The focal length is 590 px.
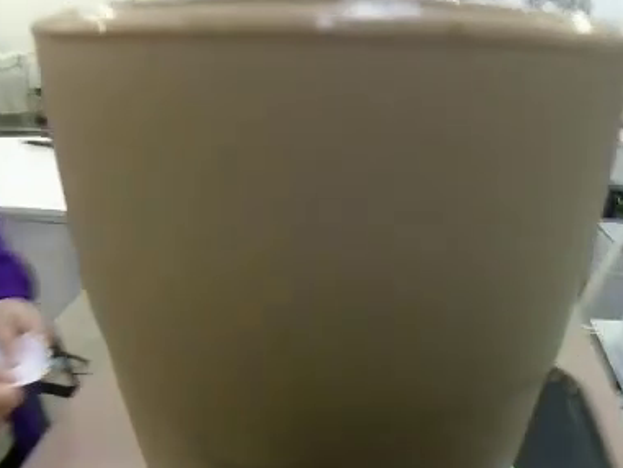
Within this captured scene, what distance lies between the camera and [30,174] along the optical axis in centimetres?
135.4

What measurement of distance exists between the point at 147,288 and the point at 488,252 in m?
0.036

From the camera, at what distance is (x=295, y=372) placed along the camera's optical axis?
0.203 feet

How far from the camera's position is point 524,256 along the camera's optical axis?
0.059 m

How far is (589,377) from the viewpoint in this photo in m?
0.603

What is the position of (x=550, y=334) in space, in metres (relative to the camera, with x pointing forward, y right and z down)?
(0.071, 0.030, 0.013)

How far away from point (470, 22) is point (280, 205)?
24mm

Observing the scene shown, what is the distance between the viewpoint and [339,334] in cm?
6.0

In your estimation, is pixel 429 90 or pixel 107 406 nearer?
pixel 429 90

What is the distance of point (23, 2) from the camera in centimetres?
372.6

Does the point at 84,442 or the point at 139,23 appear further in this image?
the point at 84,442

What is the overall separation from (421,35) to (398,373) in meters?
0.035

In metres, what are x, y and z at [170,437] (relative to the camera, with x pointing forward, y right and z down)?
(0.075, -0.019, 0.027)

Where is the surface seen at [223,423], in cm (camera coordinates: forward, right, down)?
(6.8, -1.1, 2.3)

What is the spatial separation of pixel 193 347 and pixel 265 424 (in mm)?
13

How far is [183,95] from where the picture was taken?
5.2cm

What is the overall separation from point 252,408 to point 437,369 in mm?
21

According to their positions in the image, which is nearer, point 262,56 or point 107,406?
point 262,56

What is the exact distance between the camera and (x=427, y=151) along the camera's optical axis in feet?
0.172

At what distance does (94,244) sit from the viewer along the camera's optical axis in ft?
0.211
